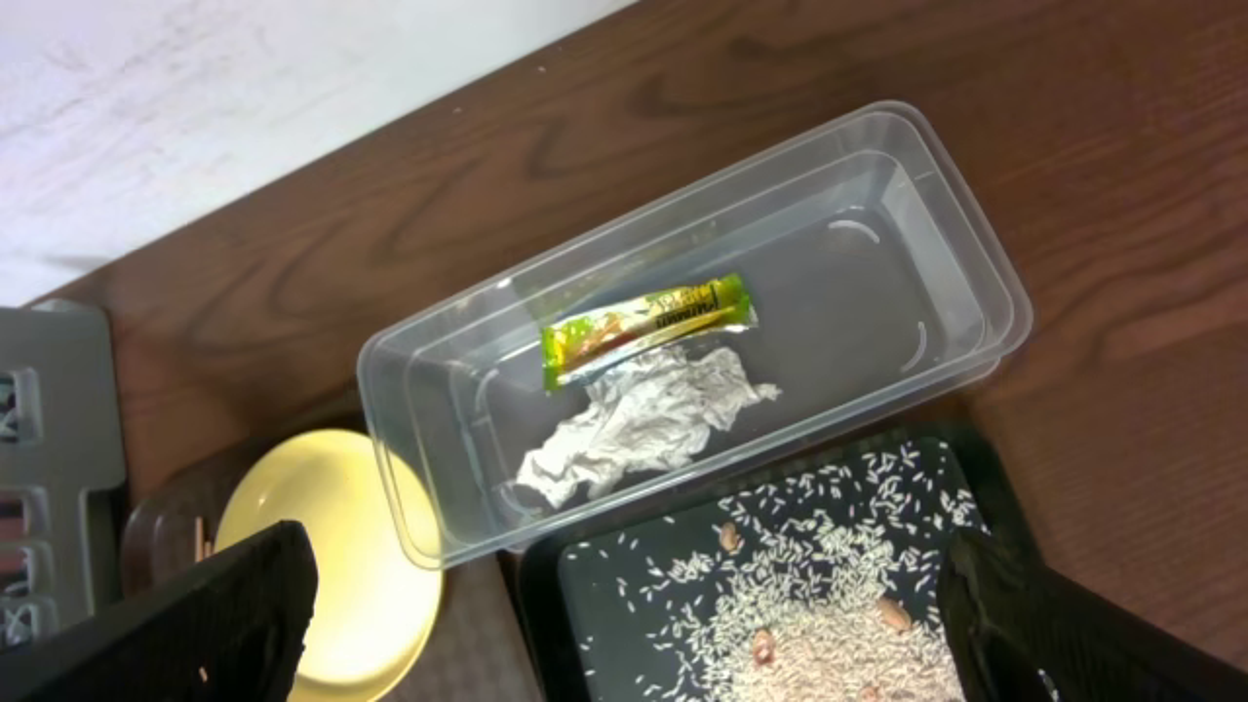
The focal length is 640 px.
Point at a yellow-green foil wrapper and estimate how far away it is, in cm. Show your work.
Location: (617, 330)
Endpoints: (544, 359), (747, 294)
Span in the image = sqrt((747 - 544)^2 + (359 - 294)^2) = 213 px
True span ≈ 13.1 cm
Depth = focal length * true span / span in the image = 640 * 13.1 / 213 = 39.4 cm
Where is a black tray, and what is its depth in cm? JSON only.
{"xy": [956, 447], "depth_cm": 35.4}
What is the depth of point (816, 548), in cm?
36.5
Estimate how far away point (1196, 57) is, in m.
0.361
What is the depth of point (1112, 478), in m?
0.334
